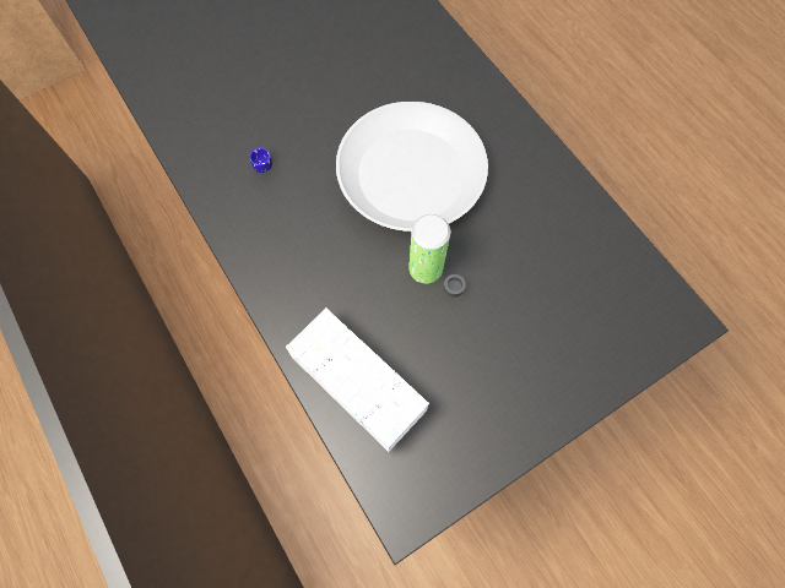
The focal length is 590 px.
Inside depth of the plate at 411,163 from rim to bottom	3 cm
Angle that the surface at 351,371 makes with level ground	0 degrees
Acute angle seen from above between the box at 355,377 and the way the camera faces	47 degrees
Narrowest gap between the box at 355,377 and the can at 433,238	14 cm
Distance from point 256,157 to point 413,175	27 cm
